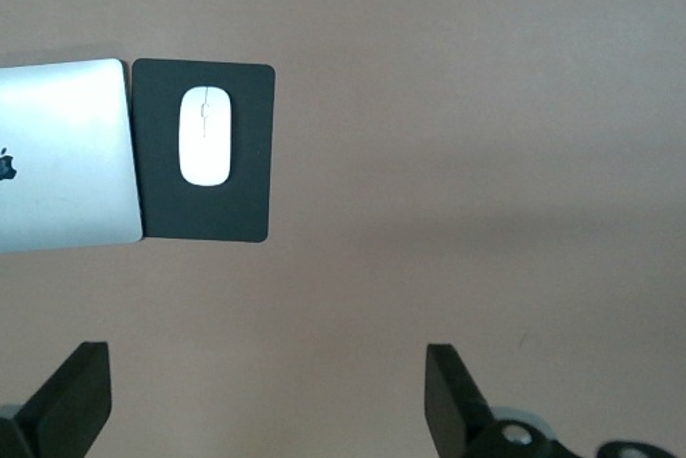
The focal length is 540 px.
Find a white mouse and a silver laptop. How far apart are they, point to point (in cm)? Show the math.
White mouse: at (205, 107), depth ≈ 61.0 cm
Silver laptop: at (11, 158), depth ≈ 60.9 cm
Gap in the image plane ≈ 23.0 cm
Depth gap = 61.0 - 60.9 = 0.1 cm
Total distance = √(gap in the image plane² + depth gap²) = √(23.0² + 0.1²) = 23.0 cm
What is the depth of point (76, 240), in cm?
62.5
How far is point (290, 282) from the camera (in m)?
0.649
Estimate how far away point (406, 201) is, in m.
0.641
